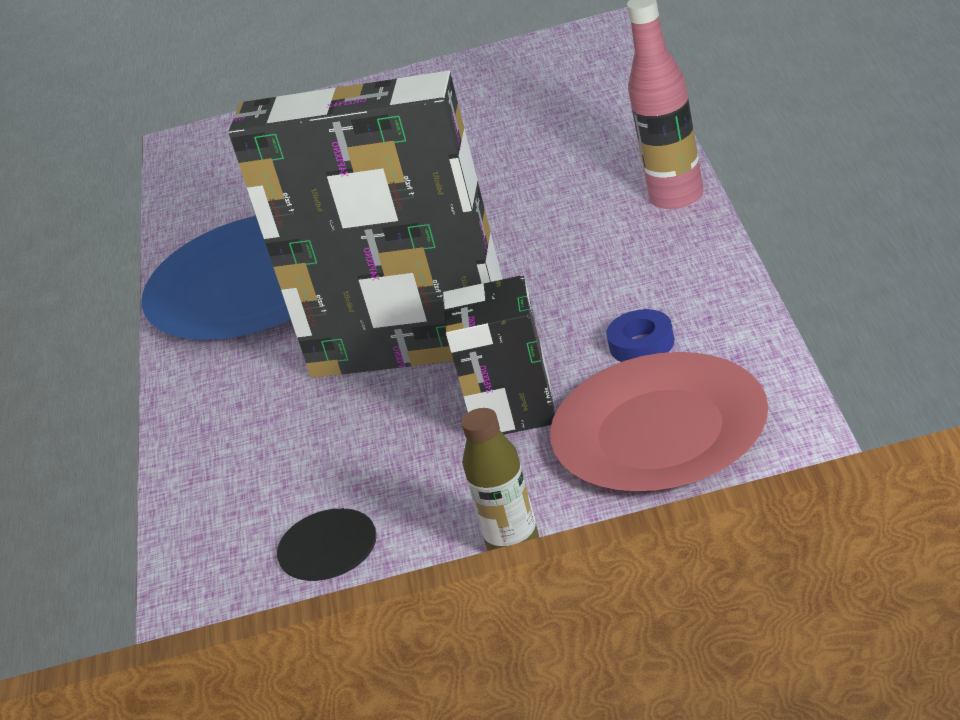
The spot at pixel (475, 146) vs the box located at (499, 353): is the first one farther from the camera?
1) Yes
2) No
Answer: 1) Yes
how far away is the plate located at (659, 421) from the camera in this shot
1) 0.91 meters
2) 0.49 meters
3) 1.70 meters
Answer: 3) 1.70 meters
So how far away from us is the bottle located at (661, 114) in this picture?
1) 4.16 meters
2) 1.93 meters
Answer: 2) 1.93 meters
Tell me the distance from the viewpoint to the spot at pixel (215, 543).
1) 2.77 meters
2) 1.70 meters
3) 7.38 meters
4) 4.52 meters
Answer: 2) 1.70 meters
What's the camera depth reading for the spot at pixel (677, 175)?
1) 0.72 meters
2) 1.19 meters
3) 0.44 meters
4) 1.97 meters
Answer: 4) 1.97 meters
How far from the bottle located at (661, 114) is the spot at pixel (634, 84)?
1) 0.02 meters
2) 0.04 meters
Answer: 2) 0.04 meters
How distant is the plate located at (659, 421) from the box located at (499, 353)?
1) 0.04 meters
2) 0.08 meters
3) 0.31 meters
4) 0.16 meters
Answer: 4) 0.16 meters
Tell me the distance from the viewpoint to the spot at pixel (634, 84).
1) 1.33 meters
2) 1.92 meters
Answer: 2) 1.92 meters
